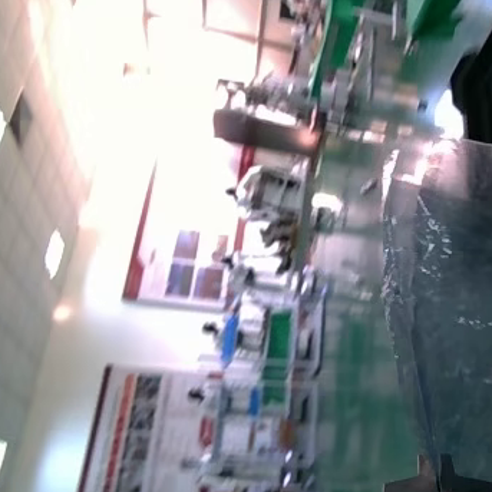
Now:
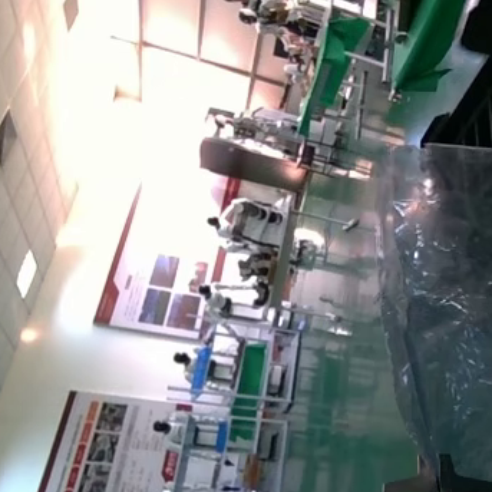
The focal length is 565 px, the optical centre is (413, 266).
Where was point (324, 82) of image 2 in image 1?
[333, 44]
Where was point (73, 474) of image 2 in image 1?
[116, 443]
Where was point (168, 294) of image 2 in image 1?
[192, 267]
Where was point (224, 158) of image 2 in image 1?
[237, 128]
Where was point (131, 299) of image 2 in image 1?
[156, 273]
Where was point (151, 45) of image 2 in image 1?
[155, 15]
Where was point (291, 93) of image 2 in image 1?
[300, 58]
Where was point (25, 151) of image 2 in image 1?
[41, 131]
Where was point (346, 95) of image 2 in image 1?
[356, 54]
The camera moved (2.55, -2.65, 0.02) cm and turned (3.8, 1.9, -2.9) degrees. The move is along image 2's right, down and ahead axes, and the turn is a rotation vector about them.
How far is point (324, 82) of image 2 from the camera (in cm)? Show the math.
Match in image 1: (333, 44)
Lens distortion: small
Corrected for the turn = (333, 44) rotated by (-3.8, -1.9, 2.9) degrees = (326, 81)
Shift in x = 326 - 324 = 2 px, too small to triangulate
Depth ≈ 519.2 cm
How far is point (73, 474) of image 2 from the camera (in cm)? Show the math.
Match in image 1: (116, 443)
Lens distortion: too large to triangulate
Depth ≈ 667.3 cm
